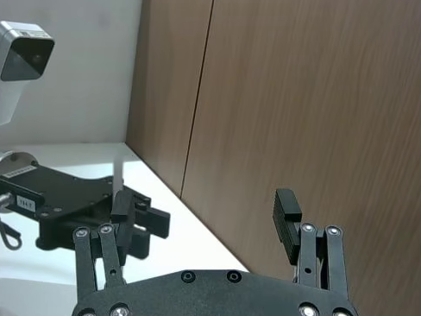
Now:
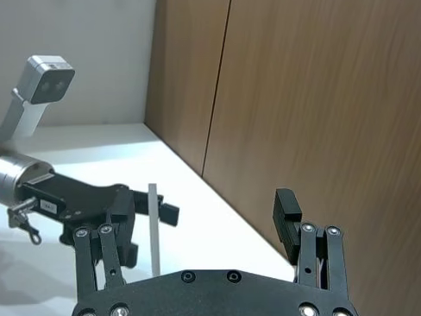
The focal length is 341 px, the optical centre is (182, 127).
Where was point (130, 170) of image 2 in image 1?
hidden
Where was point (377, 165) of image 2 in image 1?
[350, 185]
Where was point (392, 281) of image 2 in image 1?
[367, 305]
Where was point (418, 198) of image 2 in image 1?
[391, 219]
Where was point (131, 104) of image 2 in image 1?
[113, 122]
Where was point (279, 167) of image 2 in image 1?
[256, 188]
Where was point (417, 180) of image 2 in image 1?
[390, 200]
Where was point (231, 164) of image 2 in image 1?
[210, 184]
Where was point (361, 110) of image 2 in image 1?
[334, 129]
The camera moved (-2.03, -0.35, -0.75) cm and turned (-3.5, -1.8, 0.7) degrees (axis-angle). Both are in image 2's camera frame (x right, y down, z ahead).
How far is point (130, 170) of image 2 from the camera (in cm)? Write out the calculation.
Match in image 1: hidden, so can't triangulate
Depth by eye ≈ 74.3 cm
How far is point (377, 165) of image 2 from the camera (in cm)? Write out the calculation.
Match in image 1: (350, 185)
Lens distortion: small
Without the rotation = (350, 185) rotated by (3.5, 1.8, -0.7) degrees = (363, 162)
Disparity in x = 363 - 377 = -14 px
Pixels from centre = 363 - 182 = 181 px
Depth = (focal length × move right - pixels from centre × move ahead) / disparity = (341 × (-2.03) - 181 × (-0.75)) / (-14) = (-692.23 - (-135.75)) / (-14) = -556.48 / (-14) = 39.7 cm
